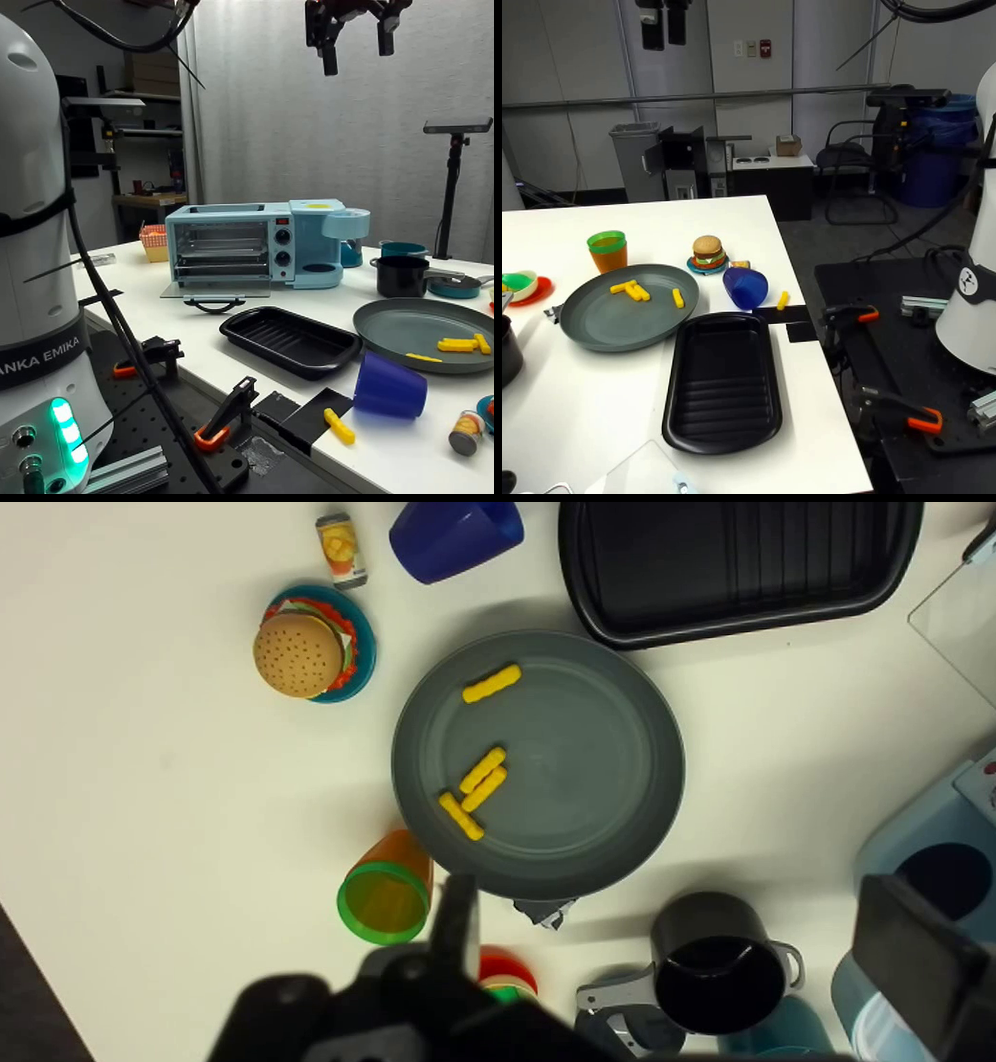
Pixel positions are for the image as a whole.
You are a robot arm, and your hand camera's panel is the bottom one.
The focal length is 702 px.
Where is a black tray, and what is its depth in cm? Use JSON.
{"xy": [745, 547], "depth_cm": 54.4}
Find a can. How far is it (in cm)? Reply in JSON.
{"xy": [341, 549], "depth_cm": 54.3}
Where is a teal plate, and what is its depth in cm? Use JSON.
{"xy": [366, 653], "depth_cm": 59.1}
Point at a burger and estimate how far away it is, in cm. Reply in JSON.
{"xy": [299, 655], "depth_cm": 54.1}
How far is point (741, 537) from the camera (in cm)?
54.1
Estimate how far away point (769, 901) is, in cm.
68.5
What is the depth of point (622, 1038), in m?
0.73
